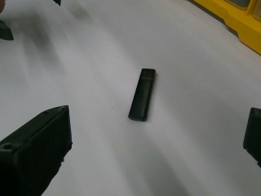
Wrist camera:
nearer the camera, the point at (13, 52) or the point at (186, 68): point at (186, 68)
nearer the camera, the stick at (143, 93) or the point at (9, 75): stick at (143, 93)
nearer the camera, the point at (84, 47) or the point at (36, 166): point at (36, 166)
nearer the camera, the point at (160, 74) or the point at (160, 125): point at (160, 125)
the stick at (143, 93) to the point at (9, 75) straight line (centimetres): 20
